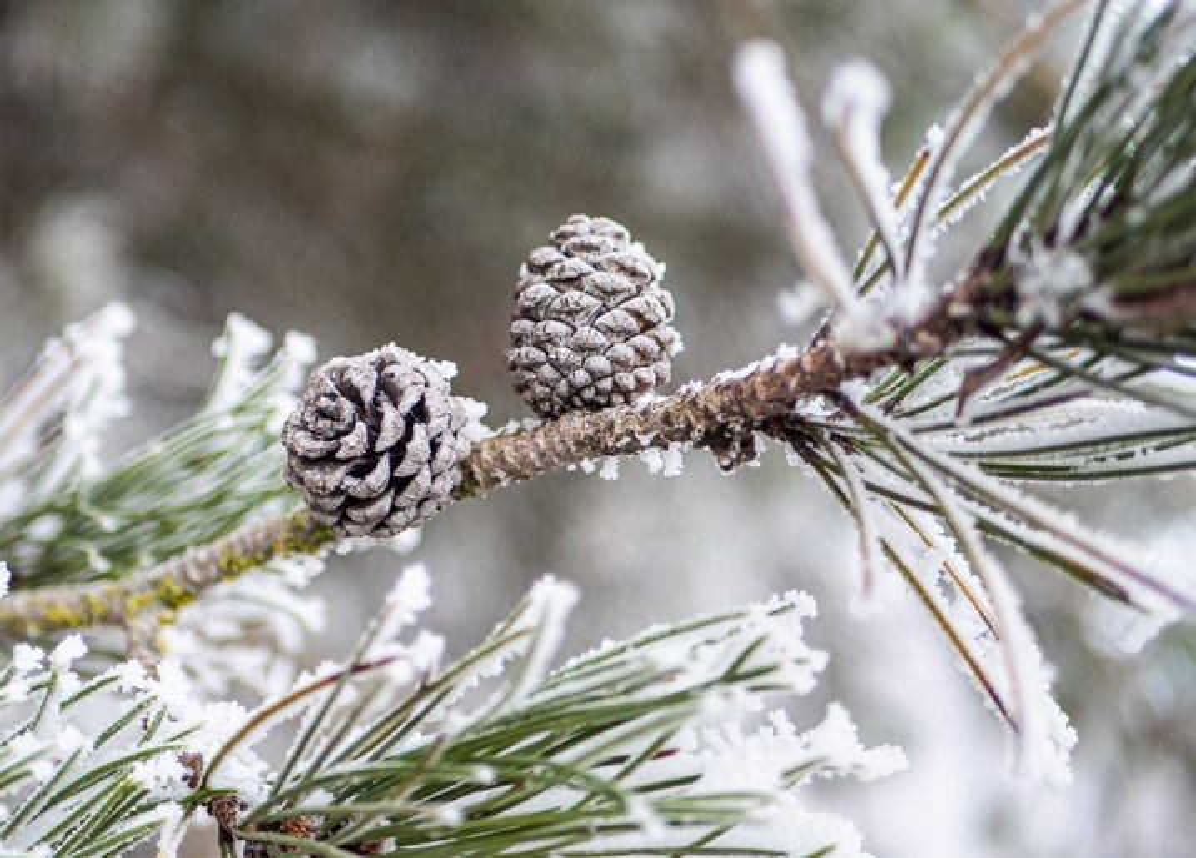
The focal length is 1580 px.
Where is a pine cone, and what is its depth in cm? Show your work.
Position in the image: (590, 320)
Endpoints: (573, 409), (607, 219)
Span in the image = √((607 − 573)² + (409 − 219)²) = 193 px
True span ≈ 4.3 cm
Distance = focal length × true span / span in the image = 1580 × 4.3 / 193 = 35.2 cm
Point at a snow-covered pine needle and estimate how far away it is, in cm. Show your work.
Position in the image: (790, 165)
Endpoints: (750, 42), (837, 305)
Span in the image = √((837 − 750)² + (305 − 42)²) = 277 px
True span ≈ 4.2 cm
Distance = focal length × true span / span in the image = 1580 × 4.2 / 277 = 24.0 cm
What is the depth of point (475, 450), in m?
0.355
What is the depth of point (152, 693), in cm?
31.6
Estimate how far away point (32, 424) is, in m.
0.443
